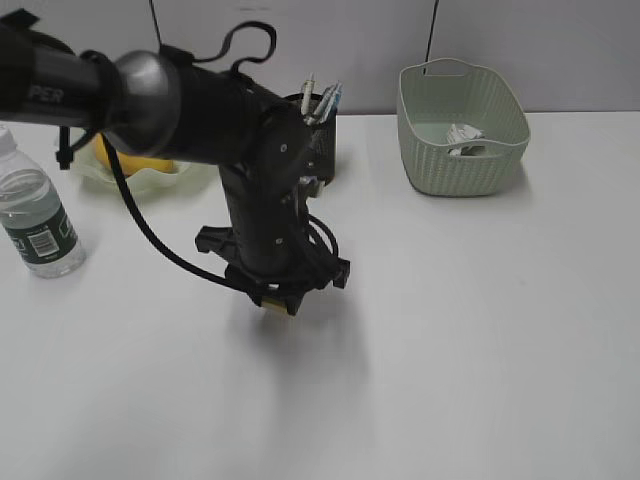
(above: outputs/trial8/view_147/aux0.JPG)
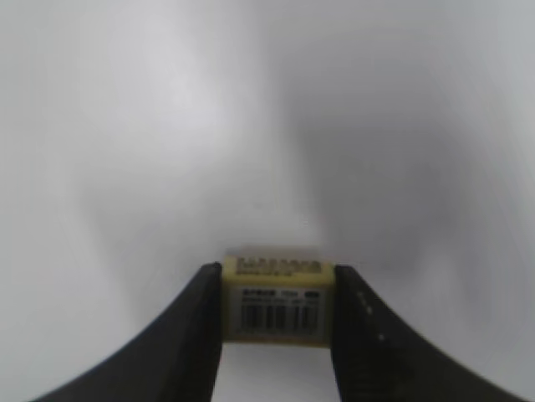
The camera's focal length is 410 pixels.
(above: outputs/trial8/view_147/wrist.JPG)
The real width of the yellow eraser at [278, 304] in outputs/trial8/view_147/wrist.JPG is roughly 1 in.
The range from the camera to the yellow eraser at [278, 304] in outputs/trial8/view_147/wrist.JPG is 4 in.
